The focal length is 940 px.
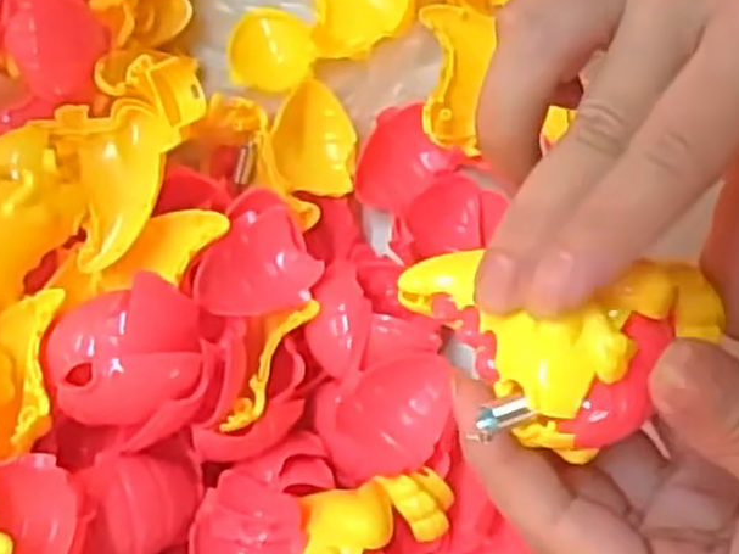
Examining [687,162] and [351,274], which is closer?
[687,162]

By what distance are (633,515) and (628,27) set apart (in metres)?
0.122

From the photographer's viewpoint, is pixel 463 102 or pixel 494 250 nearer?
pixel 494 250

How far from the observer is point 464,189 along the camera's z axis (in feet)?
1.237

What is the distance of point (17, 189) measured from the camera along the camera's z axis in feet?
1.077

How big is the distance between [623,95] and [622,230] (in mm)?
33

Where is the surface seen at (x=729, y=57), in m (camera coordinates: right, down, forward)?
(0.077, -0.047, 0.194)

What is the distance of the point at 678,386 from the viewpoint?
0.627ft

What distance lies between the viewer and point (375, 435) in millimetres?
346

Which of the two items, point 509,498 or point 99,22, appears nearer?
point 509,498

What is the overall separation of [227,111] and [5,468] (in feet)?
0.514

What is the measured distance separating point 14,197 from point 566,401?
0.213 metres

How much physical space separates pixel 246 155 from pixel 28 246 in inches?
3.56

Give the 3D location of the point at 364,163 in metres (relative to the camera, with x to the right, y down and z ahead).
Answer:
(-0.002, -0.046, 0.378)

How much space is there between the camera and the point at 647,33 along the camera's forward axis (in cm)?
20.7

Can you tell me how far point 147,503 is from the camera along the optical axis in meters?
0.329

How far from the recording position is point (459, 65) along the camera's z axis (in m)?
0.374

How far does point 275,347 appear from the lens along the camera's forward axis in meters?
0.348

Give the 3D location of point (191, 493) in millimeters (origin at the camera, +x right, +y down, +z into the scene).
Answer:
(-62, 77, 341)

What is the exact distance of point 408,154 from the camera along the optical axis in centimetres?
38.8

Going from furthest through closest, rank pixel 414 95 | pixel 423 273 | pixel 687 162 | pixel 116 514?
pixel 414 95 > pixel 116 514 > pixel 423 273 > pixel 687 162

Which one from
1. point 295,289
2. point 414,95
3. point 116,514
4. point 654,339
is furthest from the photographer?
point 414,95

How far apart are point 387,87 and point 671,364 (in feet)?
0.755
